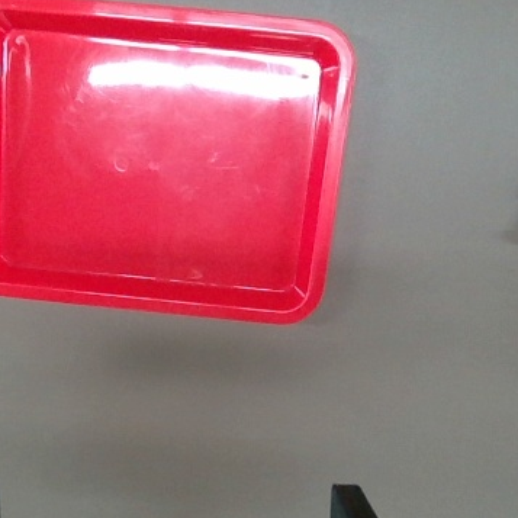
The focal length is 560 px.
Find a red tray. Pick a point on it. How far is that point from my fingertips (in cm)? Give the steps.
Where the fingertips would meet: pixel (166, 496), depth ~ 16.4 cm
Red tray: pixel (154, 147), depth ~ 51.5 cm
Forward = object depth - fingertip depth = 51.5 - 16.4 = 35.1 cm
Right of the fingertips ~ -3.3 cm
Down from the fingertips ~ -18.7 cm
Total distance = sqrt(forward**2 + right**2 + down**2) = sqrt(35.1**2 + (-3.3)**2 + (-18.7)**2) = 39.9 cm
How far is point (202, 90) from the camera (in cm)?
50.3
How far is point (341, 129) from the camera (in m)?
0.48
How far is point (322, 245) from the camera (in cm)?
50.5
